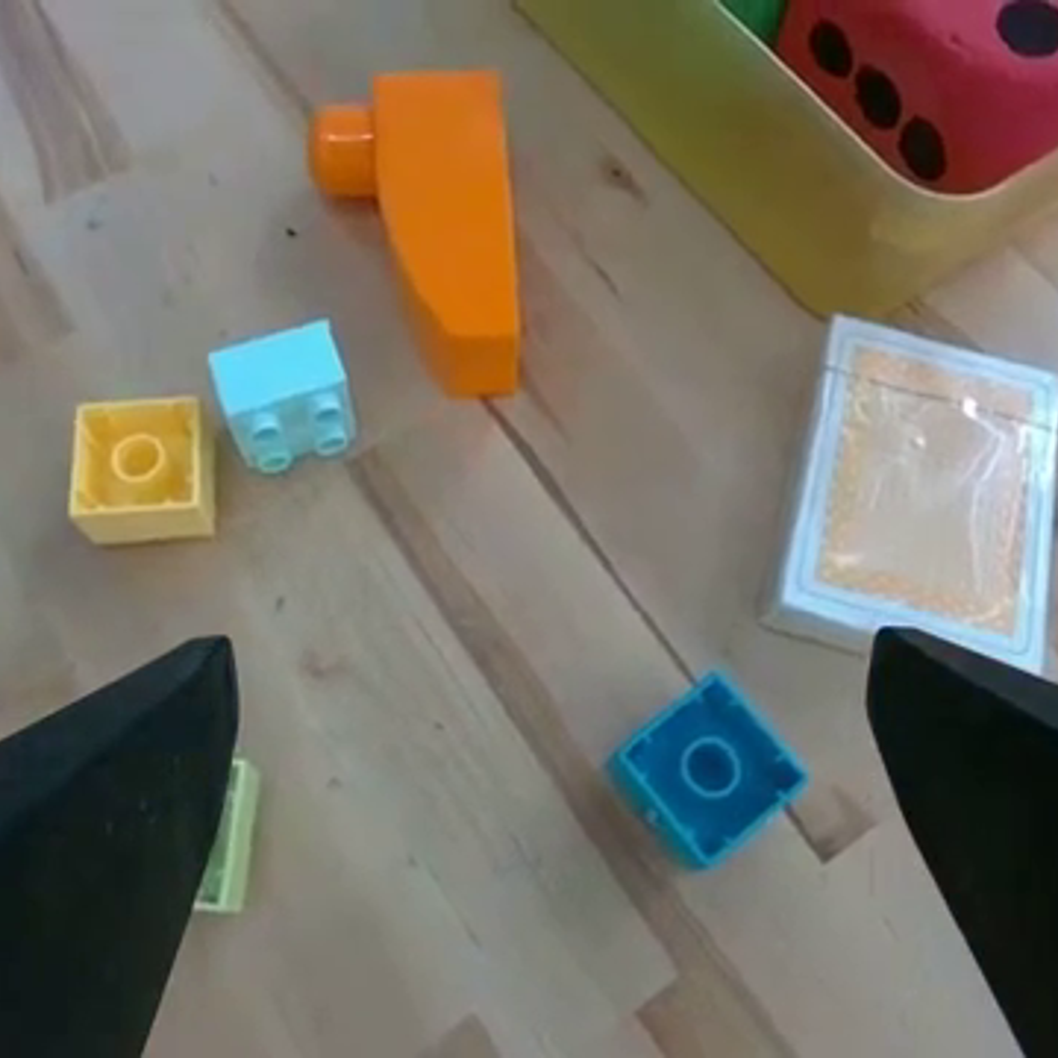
Seen from the camera, is the motion right or left when the hand shifts sideways from where the blue block at (703, 768) is to where the yellow block at (142, 498) is?
Left

As the camera sees it, on which side, left or right, is the blue block at (703, 768) free to be touched without a sideways swipe also catching the yellow block at (142, 498)?
Right

